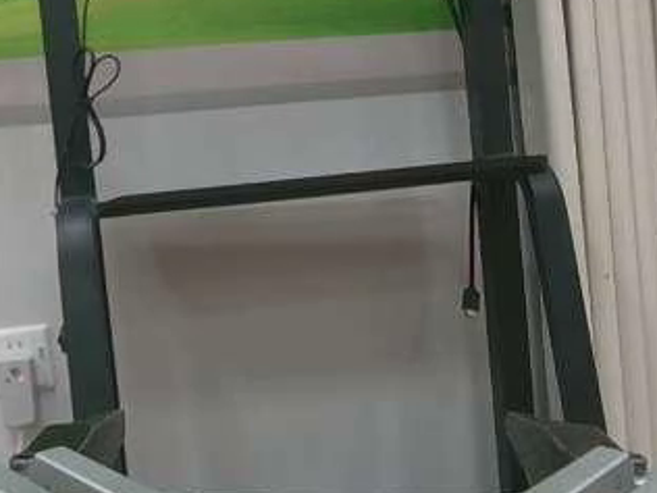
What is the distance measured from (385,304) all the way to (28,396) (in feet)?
1.621

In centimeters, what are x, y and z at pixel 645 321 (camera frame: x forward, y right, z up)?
(109.0, 41.5, -9.9)

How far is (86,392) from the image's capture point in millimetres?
785

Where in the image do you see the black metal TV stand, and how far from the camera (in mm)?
(308, 182), 802 mm

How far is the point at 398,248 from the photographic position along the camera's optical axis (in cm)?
115.5

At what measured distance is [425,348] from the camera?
46.24 inches

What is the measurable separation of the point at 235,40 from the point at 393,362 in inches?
19.59

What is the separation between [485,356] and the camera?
3.939 ft

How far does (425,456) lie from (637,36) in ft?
2.104

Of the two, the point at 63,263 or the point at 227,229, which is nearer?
the point at 63,263

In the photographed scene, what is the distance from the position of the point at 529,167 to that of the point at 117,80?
20.72 inches

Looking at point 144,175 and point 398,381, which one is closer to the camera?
point 144,175

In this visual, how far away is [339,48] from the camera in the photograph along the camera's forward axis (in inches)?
43.77

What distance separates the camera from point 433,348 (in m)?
1.179

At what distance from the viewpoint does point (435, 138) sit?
3.802 feet

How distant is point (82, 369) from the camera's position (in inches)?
30.96

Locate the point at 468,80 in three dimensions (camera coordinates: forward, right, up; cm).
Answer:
(104.0, 17.7, 21.0)

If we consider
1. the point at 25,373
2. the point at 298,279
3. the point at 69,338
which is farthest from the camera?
the point at 298,279
